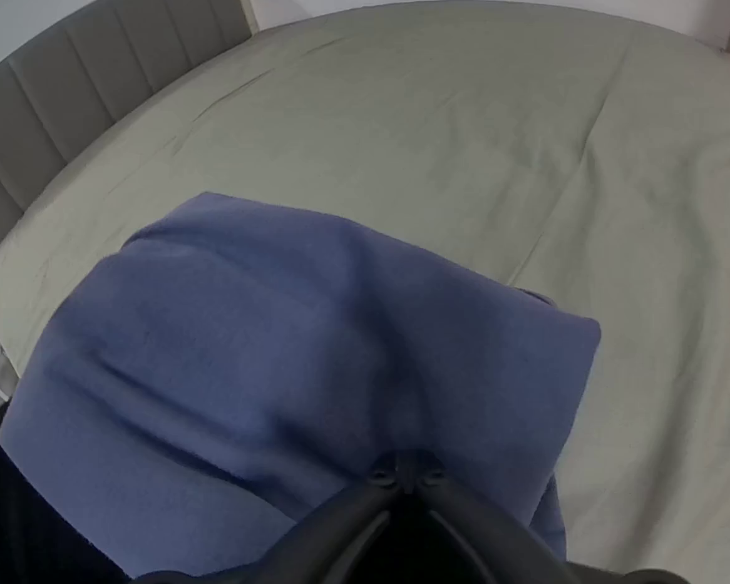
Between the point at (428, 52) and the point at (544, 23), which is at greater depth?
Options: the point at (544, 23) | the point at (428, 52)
the point at (544, 23)
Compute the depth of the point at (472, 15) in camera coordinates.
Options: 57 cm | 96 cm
57 cm
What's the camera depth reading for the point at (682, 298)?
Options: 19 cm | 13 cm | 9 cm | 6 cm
13 cm
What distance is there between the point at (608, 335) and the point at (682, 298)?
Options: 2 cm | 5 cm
5 cm
